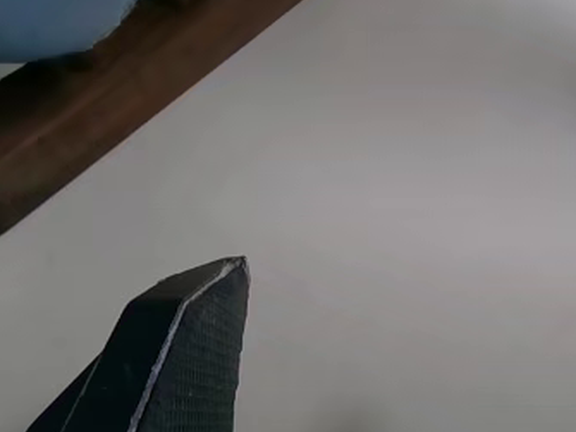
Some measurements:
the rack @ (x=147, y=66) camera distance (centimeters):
19.2
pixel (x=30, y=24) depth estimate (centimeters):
15.4
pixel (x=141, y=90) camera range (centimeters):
19.4
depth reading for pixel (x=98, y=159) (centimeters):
19.0
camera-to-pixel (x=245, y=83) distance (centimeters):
21.5
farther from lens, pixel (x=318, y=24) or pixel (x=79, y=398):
pixel (x=318, y=24)
